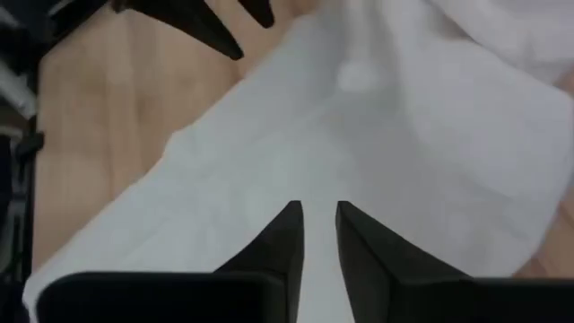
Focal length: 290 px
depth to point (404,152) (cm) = 20.5
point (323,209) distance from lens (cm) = 21.9
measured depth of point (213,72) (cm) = 30.5
